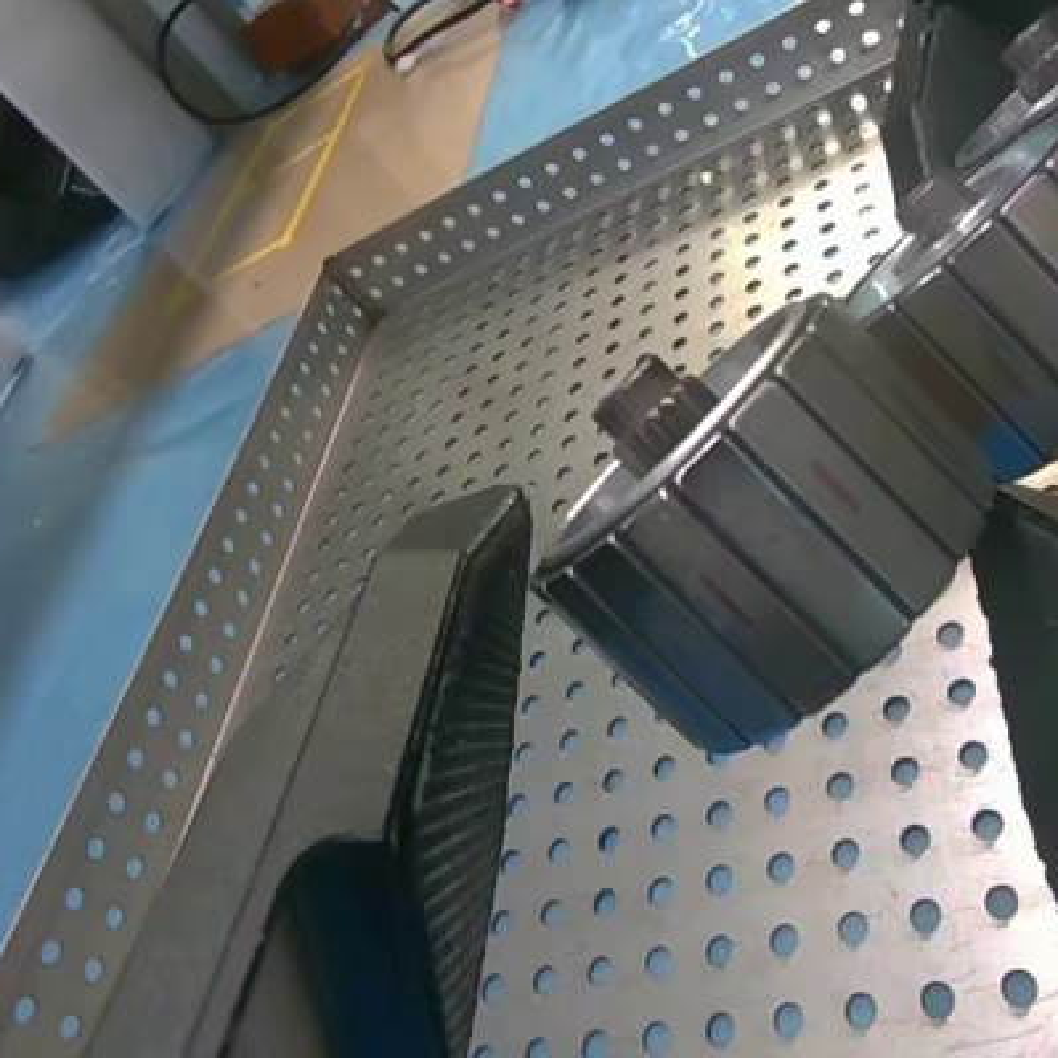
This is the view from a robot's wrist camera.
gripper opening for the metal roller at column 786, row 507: 3 centimeters.
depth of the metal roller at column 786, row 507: 8 centimeters.
